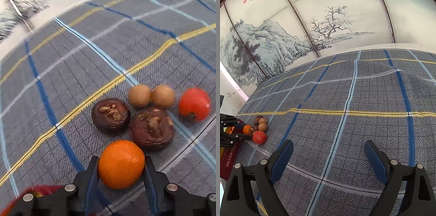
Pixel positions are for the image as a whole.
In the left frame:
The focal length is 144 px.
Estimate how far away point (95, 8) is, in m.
0.27
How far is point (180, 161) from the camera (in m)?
0.13
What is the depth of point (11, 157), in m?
0.16
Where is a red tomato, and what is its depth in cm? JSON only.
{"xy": [194, 104], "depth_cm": 11.7}
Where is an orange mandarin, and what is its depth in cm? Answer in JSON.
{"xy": [121, 163], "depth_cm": 9.7}
